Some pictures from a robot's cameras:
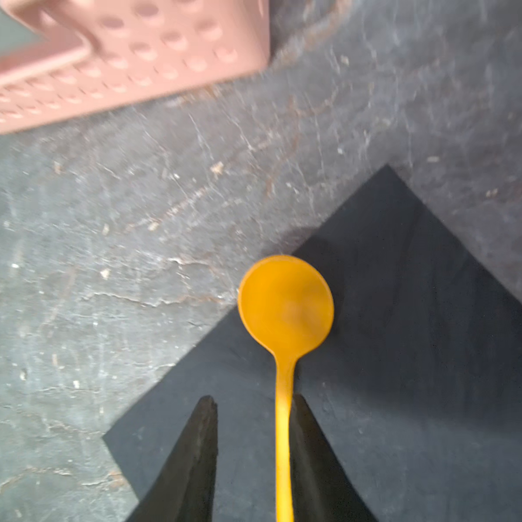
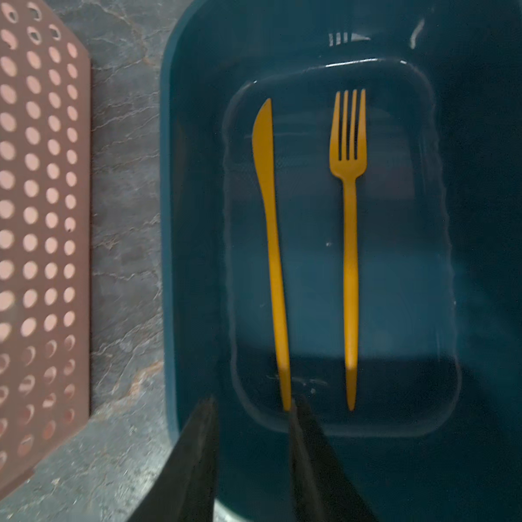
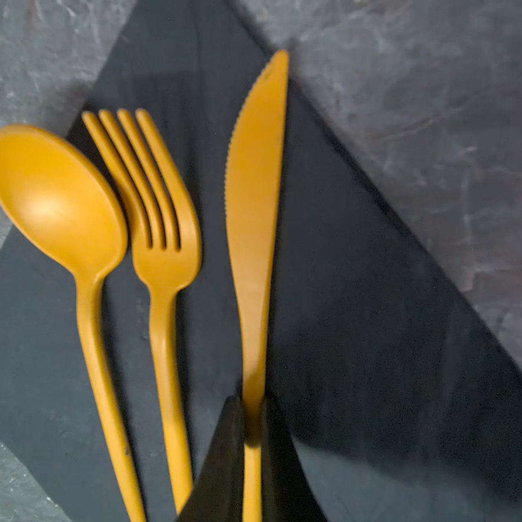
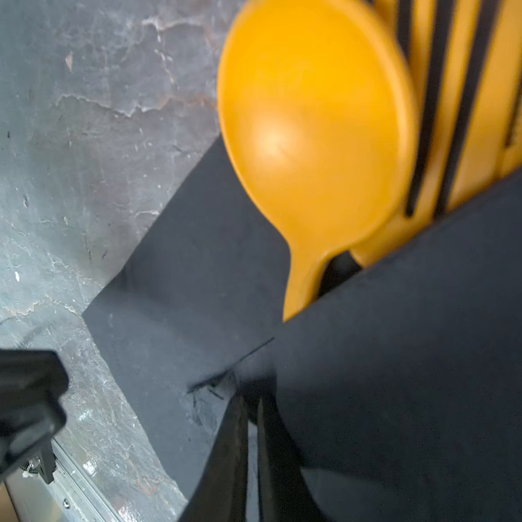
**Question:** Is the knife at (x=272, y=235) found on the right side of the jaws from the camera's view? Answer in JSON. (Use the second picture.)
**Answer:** {"estimate": true}

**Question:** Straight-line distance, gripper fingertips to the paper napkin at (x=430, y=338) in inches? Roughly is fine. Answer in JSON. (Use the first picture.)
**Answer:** {"estimate_in": 3}

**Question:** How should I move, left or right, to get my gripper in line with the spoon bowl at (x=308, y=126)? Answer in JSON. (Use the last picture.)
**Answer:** {"estimate": "right"}

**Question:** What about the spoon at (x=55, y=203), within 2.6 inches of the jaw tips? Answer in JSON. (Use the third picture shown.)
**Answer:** {"estimate": false}

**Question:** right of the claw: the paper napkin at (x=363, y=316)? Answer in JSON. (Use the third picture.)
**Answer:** {"estimate": true}

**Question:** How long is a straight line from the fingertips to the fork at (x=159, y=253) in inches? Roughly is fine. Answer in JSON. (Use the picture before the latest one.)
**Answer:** {"estimate_in": 2}

